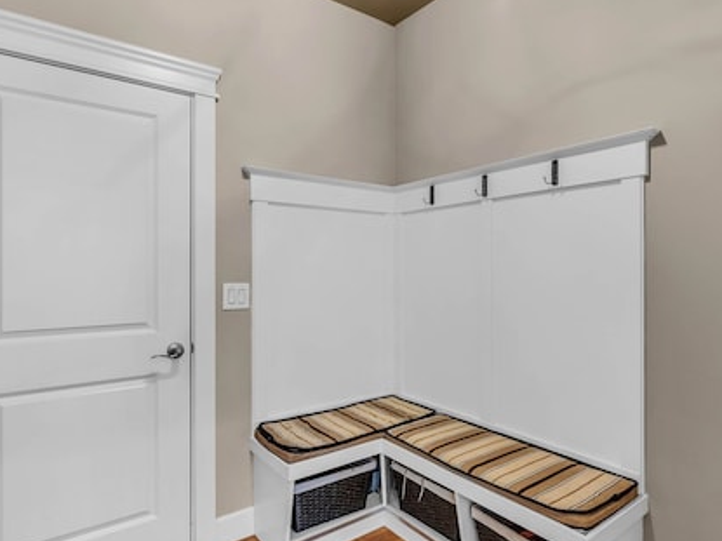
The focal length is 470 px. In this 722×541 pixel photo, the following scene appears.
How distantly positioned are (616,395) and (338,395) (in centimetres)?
139

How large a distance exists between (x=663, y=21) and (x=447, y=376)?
173 cm

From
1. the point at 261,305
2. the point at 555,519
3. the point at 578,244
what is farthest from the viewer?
the point at 261,305

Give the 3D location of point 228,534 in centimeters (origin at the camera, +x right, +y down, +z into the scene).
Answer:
(-59, 120, 217)

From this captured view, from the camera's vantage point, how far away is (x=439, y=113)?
253cm

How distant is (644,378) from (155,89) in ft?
7.33

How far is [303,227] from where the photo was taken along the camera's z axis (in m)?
2.45

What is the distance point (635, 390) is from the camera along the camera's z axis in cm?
162

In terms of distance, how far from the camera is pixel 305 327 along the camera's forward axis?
244cm

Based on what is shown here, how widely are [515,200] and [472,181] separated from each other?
27 cm

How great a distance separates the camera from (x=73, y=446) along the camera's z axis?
6.14 feet

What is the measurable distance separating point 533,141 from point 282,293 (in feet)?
4.50

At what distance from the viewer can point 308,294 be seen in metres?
2.46

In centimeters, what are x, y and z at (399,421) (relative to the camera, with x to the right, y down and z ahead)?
(19, 74, 228)

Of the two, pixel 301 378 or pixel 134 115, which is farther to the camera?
pixel 301 378

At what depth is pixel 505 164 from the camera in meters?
2.07

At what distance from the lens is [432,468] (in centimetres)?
188

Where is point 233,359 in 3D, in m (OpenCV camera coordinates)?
(-0.58, 0.41, 2.23)

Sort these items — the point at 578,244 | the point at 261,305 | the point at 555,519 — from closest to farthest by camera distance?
the point at 555,519 < the point at 578,244 < the point at 261,305

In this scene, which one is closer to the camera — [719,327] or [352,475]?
[719,327]

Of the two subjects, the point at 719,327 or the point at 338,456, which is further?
the point at 338,456

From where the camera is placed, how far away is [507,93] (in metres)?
2.14

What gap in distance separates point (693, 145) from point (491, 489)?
1.37m
